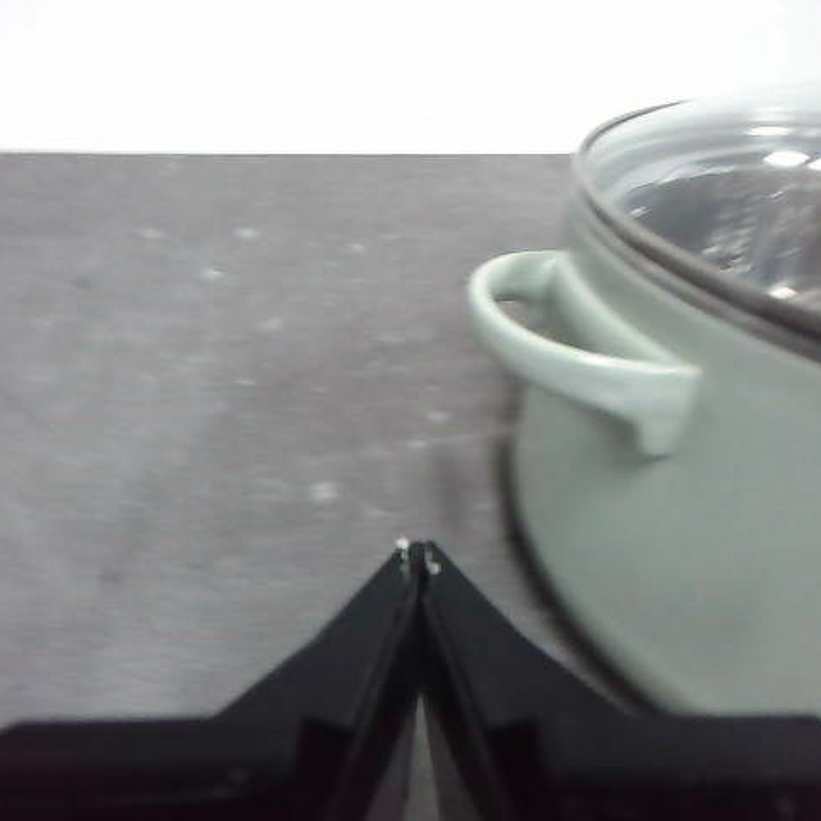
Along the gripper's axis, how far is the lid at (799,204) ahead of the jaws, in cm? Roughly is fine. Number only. 21
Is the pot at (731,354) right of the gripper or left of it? right
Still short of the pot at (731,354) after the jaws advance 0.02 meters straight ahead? Yes
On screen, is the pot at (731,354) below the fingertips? No
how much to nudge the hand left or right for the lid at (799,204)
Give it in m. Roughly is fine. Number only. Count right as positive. 0.15
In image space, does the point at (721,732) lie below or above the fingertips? Below
